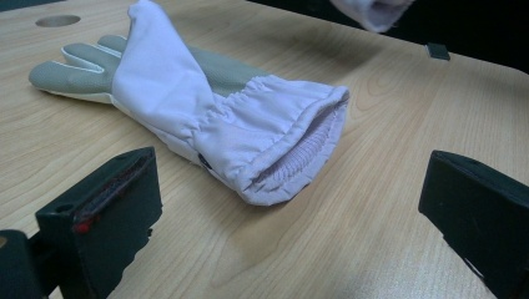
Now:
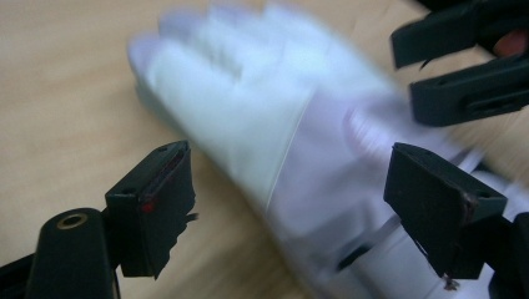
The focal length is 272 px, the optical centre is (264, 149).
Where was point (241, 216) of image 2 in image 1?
[129, 135]
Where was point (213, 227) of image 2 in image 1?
[102, 145]
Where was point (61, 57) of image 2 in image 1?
out of view
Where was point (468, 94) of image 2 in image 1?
out of view
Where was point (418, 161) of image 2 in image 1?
on the gripper
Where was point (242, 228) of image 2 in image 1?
[129, 141]
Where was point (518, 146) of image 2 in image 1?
[368, 62]
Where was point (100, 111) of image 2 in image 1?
out of view
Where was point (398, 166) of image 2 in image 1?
on the gripper
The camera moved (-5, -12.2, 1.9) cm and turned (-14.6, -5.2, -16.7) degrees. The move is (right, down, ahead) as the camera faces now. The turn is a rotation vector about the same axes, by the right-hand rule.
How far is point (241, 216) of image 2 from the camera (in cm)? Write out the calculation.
Same point in image 1: (129, 135)
Lens distortion: small
With the camera's turn undone = (129, 135) rotated by (14.6, 5.2, 16.7) degrees = (171, 29)
Parallax in y = 29 - 216 = -187 px
Pixels from centre = 29 - 149 = -120 px
Depth = (focal length * move down - pixels from centre * move ahead) / parallax = (272 * (-12.2) - (-120) * 1.9) / (-187) = (-3318.4 - (-228)) / (-187) = -3090.4 / (-187) = 16.5 cm
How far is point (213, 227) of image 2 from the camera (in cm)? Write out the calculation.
Same point in image 1: (102, 145)
Lens distortion: small
With the camera's turn undone = (102, 145) rotated by (14.6, 5.2, 16.7) degrees = (143, 32)
Parallax in y = 32 - 227 = -195 px
Pixels from centre = 32 - 149 = -117 px
Depth = (focal length * move down - pixels from centre * move ahead) / parallax = (272 * (-12.2) - (-117) * 1.9) / (-195) = (-3318.4 - (-222.3)) / (-195) = -3096.1 / (-195) = 15.9 cm
